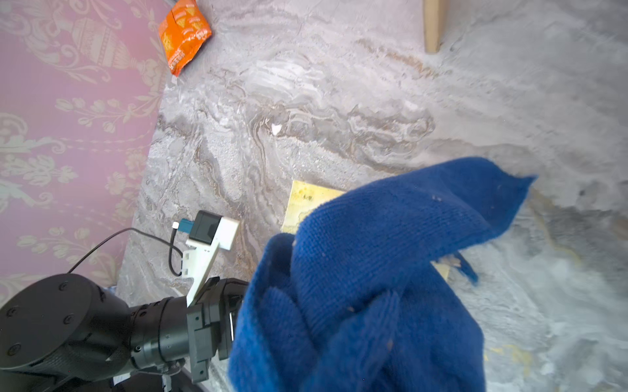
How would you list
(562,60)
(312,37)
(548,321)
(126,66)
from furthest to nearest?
(126,66) → (312,37) → (562,60) → (548,321)

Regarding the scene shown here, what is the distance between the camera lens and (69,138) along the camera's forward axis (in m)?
0.486

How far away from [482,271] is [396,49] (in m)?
0.261

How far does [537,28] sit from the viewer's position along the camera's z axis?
220mm

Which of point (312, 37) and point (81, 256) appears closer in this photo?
point (312, 37)

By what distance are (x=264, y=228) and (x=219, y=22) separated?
458mm

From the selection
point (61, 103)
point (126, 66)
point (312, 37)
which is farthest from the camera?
point (126, 66)

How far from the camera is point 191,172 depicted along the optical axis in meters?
0.449

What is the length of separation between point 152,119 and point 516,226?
2.581 feet

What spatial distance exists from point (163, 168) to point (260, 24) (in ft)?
1.174

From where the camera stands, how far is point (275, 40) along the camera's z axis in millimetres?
397

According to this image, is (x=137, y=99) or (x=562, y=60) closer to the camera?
(x=562, y=60)

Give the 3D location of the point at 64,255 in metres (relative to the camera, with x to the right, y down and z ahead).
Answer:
(-0.568, 0.134, 0.501)

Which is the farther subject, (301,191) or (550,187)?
(301,191)

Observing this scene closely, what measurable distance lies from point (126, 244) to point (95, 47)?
0.439 metres

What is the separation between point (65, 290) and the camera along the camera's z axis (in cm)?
17.9

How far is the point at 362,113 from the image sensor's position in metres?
0.293

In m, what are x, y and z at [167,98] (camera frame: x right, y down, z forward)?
(-0.366, -0.222, 0.550)

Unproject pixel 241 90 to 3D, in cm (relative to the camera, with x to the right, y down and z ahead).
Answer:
(-13.6, -18.0, 41.6)

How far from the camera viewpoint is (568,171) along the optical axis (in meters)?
0.193

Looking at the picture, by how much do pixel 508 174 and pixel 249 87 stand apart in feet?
1.313

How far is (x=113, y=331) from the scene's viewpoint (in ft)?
0.643

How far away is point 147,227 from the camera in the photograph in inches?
19.48
